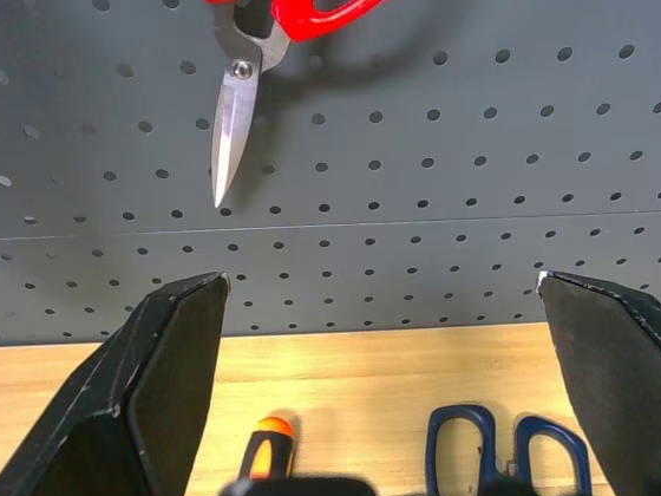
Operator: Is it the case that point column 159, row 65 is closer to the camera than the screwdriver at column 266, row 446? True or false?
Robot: True
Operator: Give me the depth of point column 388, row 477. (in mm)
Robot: 257
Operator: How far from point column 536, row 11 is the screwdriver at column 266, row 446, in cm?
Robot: 24.6
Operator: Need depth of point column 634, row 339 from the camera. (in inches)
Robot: 2.8
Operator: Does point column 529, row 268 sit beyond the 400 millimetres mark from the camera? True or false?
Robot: False
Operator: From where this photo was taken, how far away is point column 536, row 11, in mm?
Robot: 172
